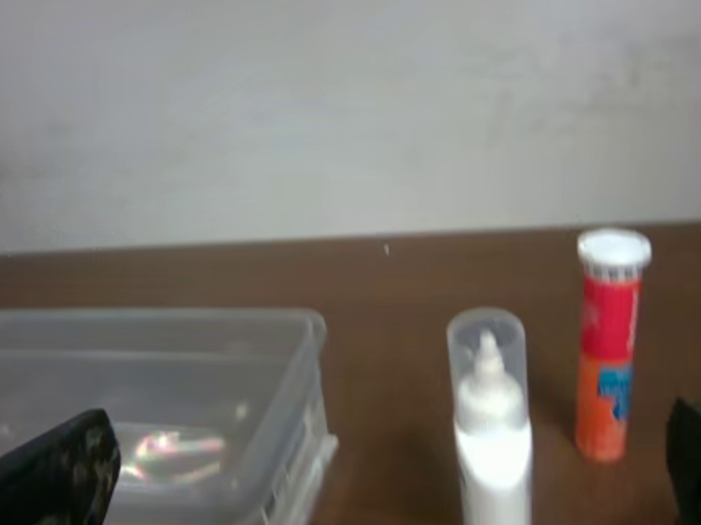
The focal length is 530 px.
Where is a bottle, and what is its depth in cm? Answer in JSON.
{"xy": [485, 329], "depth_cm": 21.1}
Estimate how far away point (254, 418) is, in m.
0.36
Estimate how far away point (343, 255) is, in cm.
62.4
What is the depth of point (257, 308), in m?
0.53
